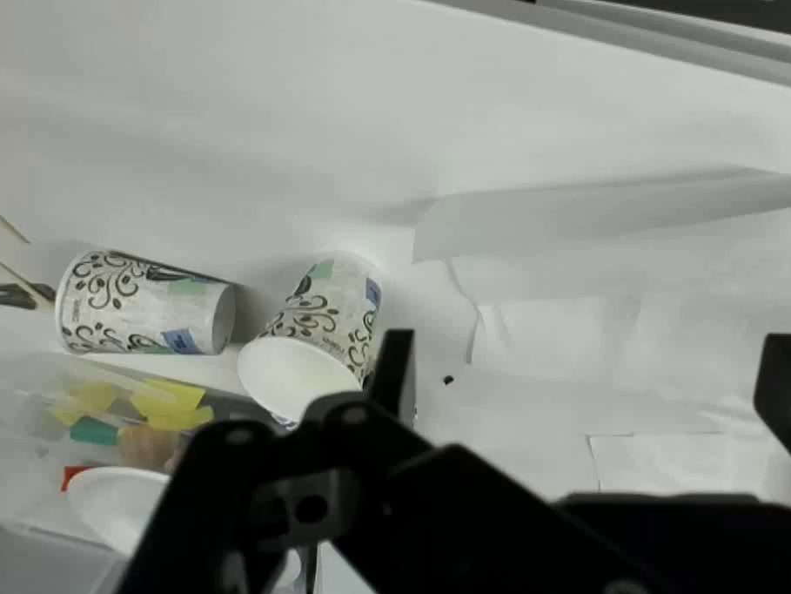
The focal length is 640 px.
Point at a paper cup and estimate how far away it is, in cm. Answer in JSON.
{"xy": [140, 307], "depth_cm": 49.6}
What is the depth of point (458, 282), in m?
0.494
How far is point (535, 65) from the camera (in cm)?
37.9
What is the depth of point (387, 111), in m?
0.416
